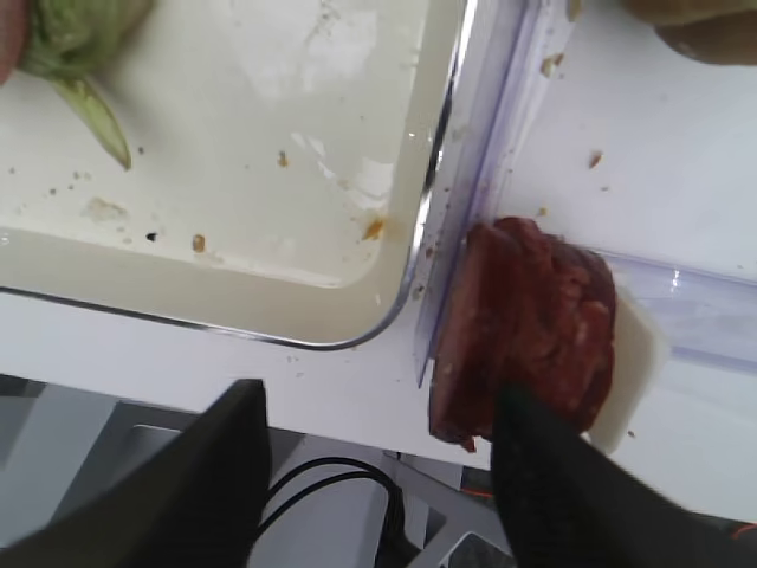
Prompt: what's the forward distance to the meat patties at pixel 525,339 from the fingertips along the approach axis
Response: roughly 26 millimeters

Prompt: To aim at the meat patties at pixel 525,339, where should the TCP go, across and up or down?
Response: 36 millimeters to the right; 6 millimeters up

